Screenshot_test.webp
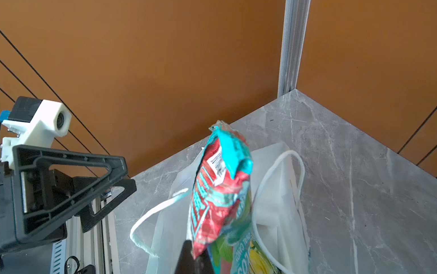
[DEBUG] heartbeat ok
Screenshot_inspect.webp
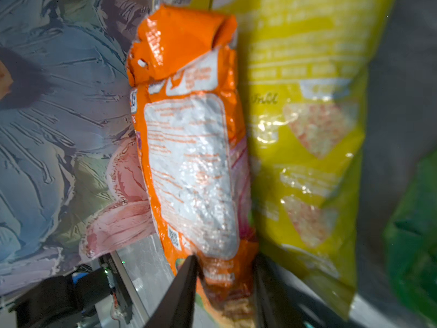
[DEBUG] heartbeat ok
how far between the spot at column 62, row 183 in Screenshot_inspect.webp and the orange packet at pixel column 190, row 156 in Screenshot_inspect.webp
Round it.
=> 4 inches
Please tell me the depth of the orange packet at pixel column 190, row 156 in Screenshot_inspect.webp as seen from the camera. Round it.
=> 3 inches
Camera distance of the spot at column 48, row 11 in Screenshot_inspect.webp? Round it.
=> 5 inches
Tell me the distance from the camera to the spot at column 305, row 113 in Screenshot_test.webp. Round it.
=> 25 inches
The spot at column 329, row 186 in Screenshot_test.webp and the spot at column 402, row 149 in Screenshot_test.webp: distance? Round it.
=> 7 inches
